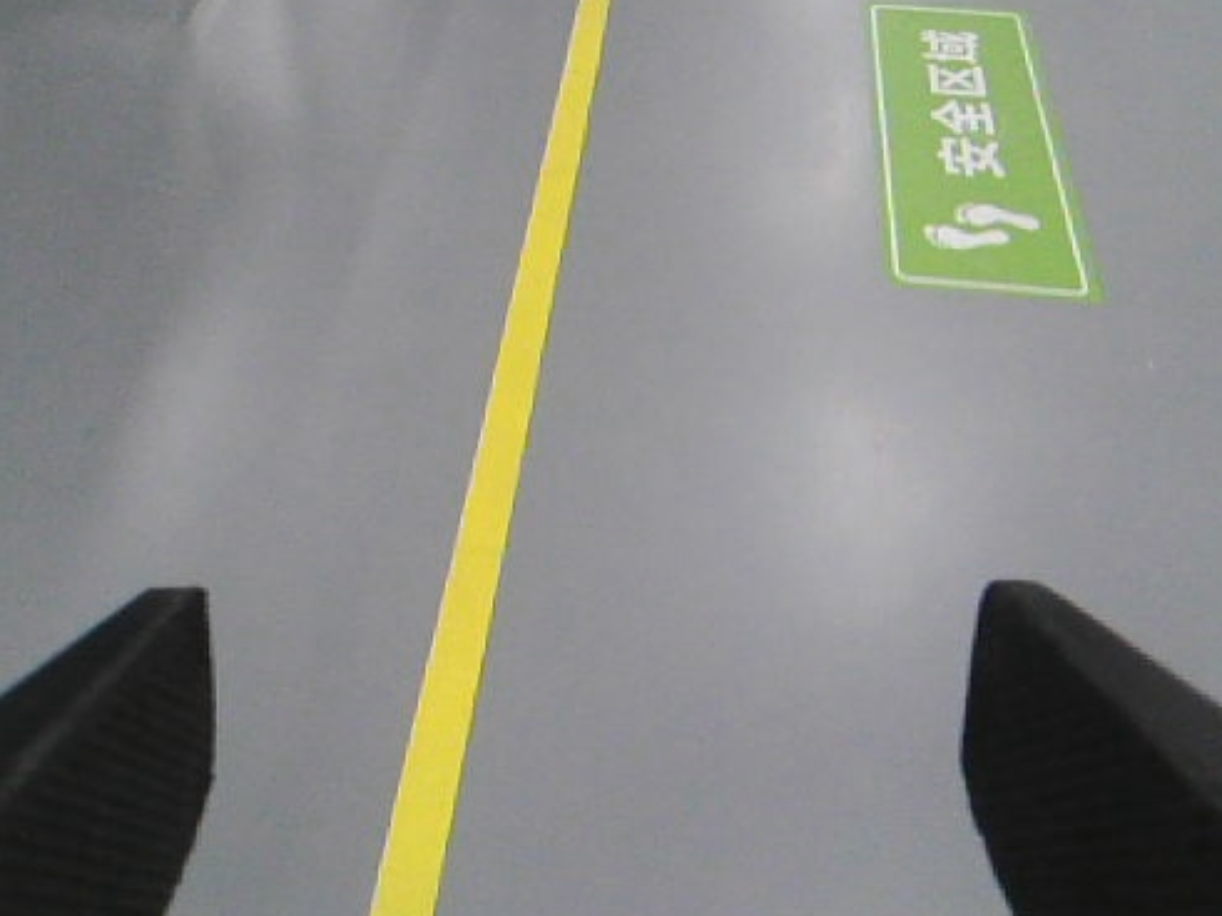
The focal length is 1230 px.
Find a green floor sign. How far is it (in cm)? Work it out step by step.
Position in the image: (984, 215)
Endpoints: (884, 161), (1055, 147)
Size in the image = √((1055 - 884)² + (161 - 147)²) = 172 px
Physical size ≈ 28.0 cm
Depth = focal length × physical size / size in the image = 1230 × 28.0 / 172 = 200.2 cm
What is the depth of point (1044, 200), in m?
1.857
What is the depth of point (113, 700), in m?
0.097
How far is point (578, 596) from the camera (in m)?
1.332
